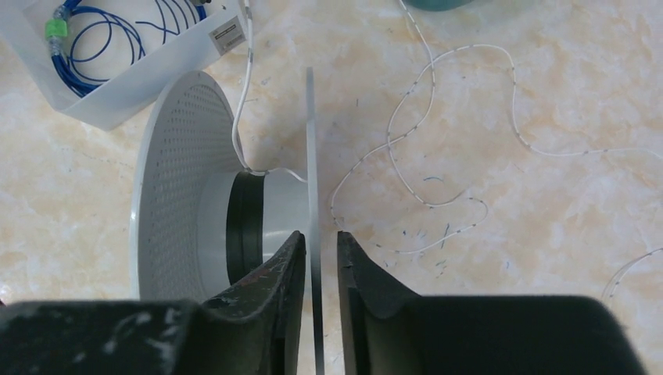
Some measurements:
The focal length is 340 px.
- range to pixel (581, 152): 334 mm.
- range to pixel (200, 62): 316 mm.
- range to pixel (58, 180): 312 mm.
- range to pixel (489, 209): 325 mm.
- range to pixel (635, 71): 345 mm.
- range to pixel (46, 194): 310 mm.
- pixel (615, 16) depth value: 351 mm.
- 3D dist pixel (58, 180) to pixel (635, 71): 581 mm.
